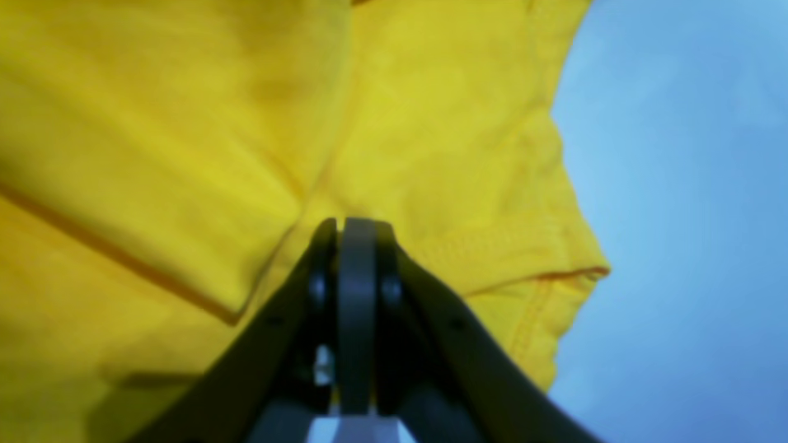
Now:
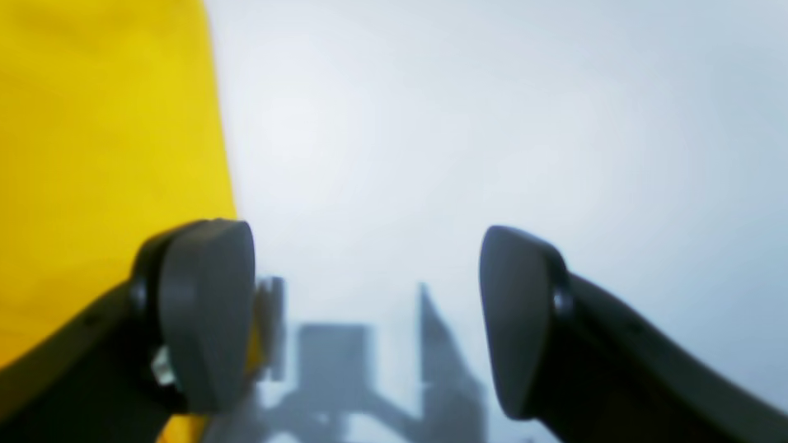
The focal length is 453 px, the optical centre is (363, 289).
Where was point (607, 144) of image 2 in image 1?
out of view
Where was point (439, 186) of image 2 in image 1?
out of view
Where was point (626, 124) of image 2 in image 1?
out of view
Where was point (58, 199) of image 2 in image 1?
out of view
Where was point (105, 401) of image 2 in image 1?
on the gripper
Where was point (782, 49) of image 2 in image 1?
out of view
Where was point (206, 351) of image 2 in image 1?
on the gripper
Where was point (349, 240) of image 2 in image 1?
out of view
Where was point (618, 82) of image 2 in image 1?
out of view
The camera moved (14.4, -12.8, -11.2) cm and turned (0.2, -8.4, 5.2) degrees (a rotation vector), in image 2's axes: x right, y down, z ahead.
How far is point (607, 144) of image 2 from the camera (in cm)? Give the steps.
Same point in image 1: out of view, so can't triangulate
Estimated depth ≈ 21.9 cm
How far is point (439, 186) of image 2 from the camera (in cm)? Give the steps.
Same point in image 1: out of view, so can't triangulate
Estimated depth ≈ 21.4 cm
